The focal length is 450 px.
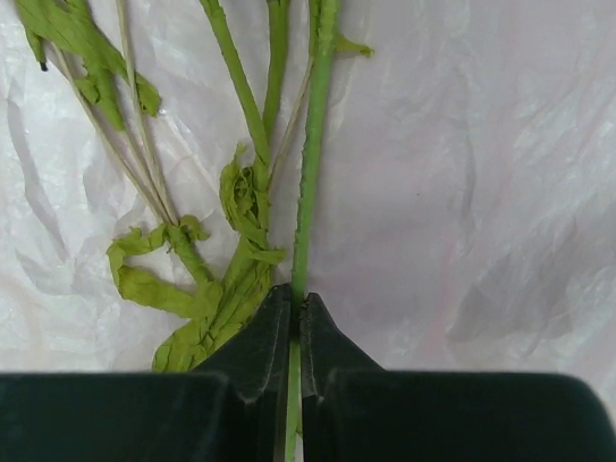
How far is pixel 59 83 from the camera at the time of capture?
0.392 feet

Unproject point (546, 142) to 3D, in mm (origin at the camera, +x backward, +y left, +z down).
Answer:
(-143, -76, -28)

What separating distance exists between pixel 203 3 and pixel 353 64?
44 mm

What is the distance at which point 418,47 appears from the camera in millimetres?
132

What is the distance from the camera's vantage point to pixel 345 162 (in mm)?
138

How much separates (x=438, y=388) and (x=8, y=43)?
134 mm

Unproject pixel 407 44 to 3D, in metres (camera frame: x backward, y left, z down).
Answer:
(-0.132, -0.029, -0.054)

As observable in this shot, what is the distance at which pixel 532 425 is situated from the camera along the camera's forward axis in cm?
3.1

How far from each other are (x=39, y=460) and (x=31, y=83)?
0.12 m

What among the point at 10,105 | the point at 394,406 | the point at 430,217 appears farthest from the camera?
the point at 430,217

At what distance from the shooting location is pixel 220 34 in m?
0.12

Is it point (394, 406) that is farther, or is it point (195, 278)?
point (195, 278)

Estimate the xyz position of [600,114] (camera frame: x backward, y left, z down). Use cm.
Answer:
(-14.1, -9.2, -3.7)

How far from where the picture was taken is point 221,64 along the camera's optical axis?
0.414 feet

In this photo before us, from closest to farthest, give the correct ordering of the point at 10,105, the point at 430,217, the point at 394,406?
the point at 394,406
the point at 10,105
the point at 430,217

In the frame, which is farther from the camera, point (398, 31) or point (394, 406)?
point (398, 31)

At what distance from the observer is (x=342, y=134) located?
0.445 ft

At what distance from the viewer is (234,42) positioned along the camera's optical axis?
0.409 feet

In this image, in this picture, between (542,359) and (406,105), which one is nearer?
(406,105)

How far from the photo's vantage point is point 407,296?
153 mm

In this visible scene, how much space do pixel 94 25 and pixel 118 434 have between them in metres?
0.12

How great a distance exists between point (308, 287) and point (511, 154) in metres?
0.08

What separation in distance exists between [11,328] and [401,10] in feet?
0.49
